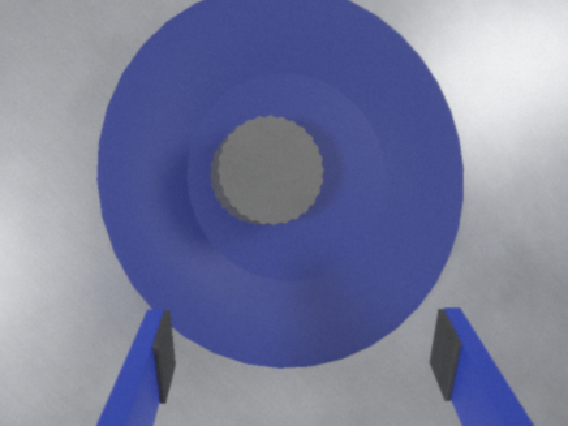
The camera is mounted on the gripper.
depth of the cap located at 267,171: 253 mm
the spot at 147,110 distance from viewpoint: 253 mm
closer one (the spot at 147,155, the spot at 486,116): the spot at 147,155
